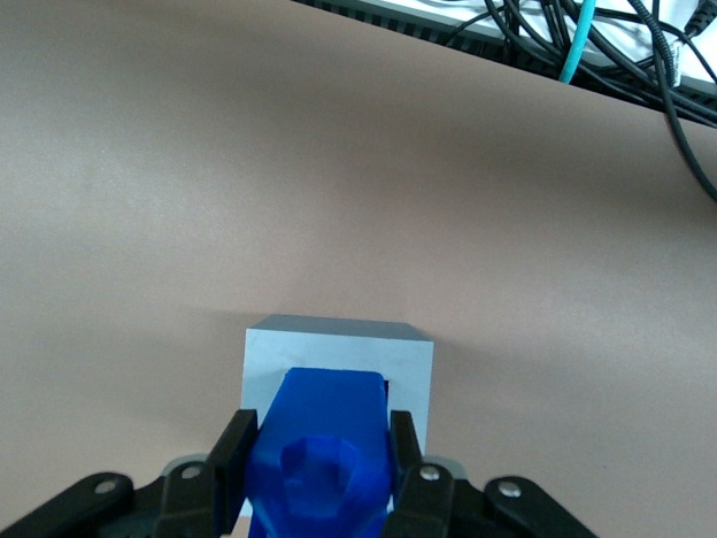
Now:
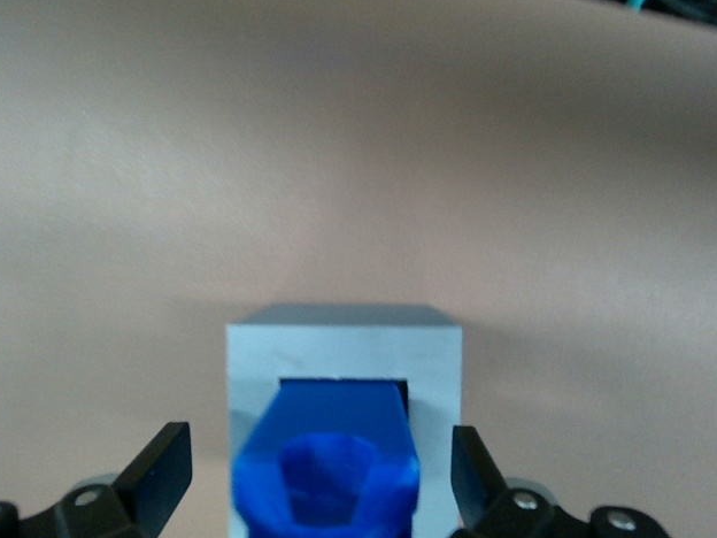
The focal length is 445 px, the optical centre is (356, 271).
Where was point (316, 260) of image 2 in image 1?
[302, 282]
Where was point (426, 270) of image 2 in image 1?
[395, 292]
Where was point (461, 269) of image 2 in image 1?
[424, 292]
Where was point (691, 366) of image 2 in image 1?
[610, 375]
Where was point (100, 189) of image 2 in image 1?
[113, 215]
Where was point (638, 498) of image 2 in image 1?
[568, 486]
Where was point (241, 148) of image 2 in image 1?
[240, 185]
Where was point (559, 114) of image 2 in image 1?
[505, 166]
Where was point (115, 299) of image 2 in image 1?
[122, 313]
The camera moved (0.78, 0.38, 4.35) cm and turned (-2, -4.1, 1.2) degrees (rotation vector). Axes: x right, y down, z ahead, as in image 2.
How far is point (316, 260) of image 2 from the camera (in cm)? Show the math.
In image 1: (302, 282)
Lens distortion: small
Without the rotation = (302, 282) rotated by (2, 4.1, -1.2) degrees = (334, 267)
Disparity in x = 334 - 316 = 18 px
Pixels from centre = 334 - 356 = -22 px
Depth = (focal length * move right - pixels from centre * move ahead) / disparity = (445 * 0.78 - (-22) * 4.35) / 18 = (347.1 - (-95.7)) / 18 = 442.8 / 18 = 24.6 cm
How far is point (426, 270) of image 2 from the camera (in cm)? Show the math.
In image 1: (395, 292)
Lens distortion: small
Without the rotation = (395, 292) rotated by (2, 4.1, -1.2) degrees = (428, 275)
Disparity in y = 275 - 270 = 5 px, too small to triangulate
Depth ~ 24.8 cm
